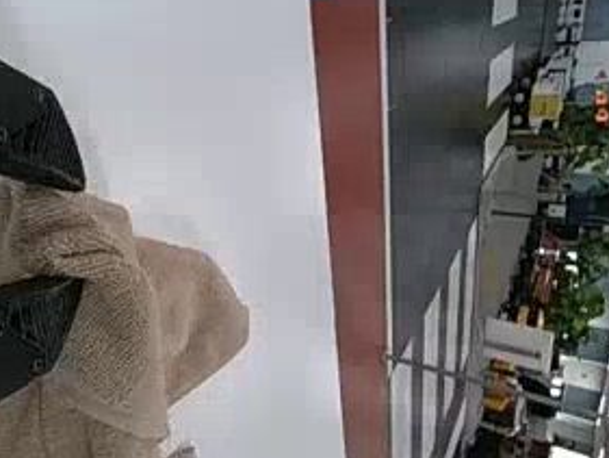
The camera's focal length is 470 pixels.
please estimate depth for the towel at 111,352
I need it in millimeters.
Approx. 227 millimeters.
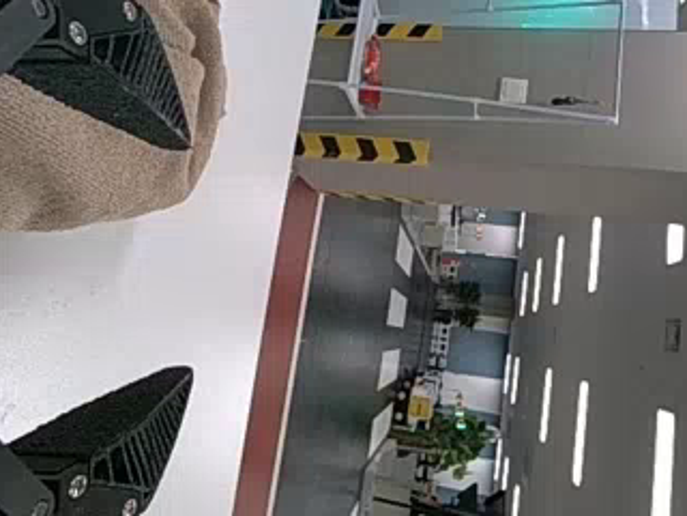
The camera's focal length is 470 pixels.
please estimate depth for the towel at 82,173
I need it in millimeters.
Approx. 223 millimeters.
